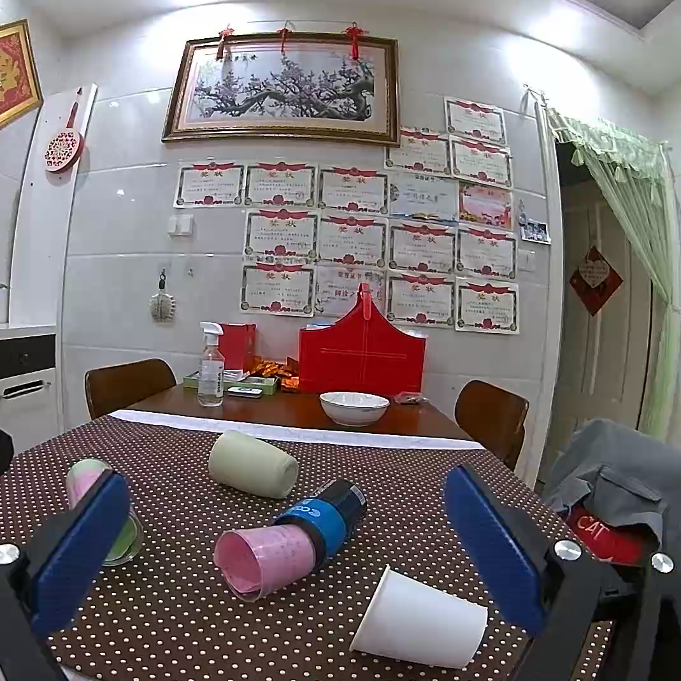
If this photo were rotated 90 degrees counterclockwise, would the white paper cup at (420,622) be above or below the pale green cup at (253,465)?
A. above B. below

A

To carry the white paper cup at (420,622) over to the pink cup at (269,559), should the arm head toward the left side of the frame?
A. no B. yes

B

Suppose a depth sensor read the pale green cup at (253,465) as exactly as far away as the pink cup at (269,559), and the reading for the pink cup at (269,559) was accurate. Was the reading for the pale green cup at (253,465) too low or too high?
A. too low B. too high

A

